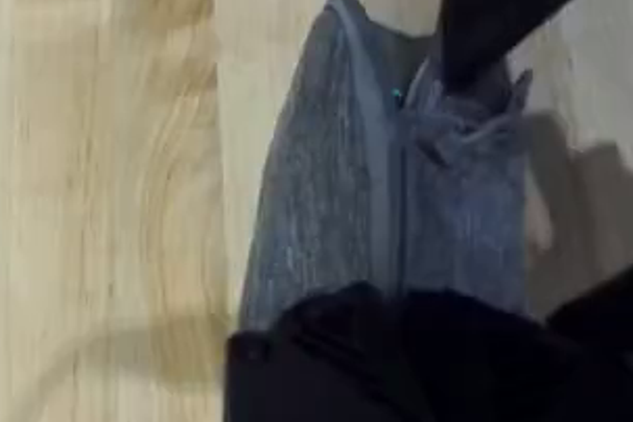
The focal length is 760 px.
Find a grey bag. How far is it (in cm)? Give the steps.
Position in the image: (393, 195)
Opposite edges: (269, 161), (524, 166)
Apparent size = √((524 - 269)² + (166 - 161)²) = 255 px
True size ≈ 7.9 cm
Distance = focal length × true size / apparent size = 760 × 7.9 / 255 = 23.5 cm
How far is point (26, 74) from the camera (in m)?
0.34
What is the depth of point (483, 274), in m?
0.23
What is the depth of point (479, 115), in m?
0.23
